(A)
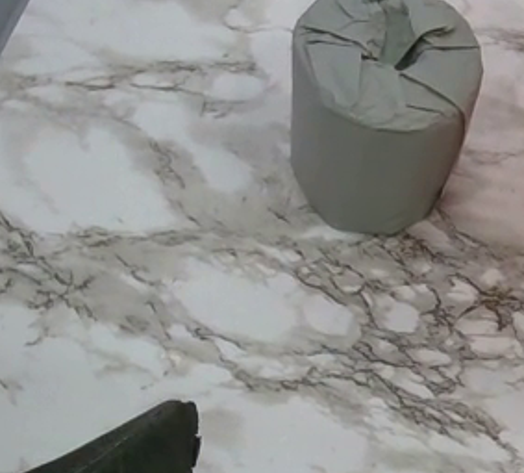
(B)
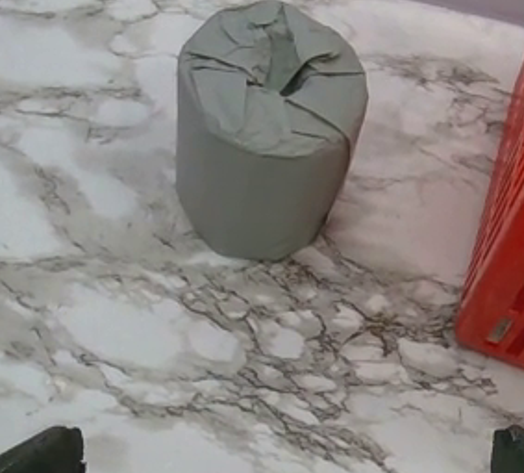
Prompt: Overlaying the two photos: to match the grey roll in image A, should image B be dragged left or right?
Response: right

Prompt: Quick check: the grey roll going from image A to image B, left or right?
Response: left

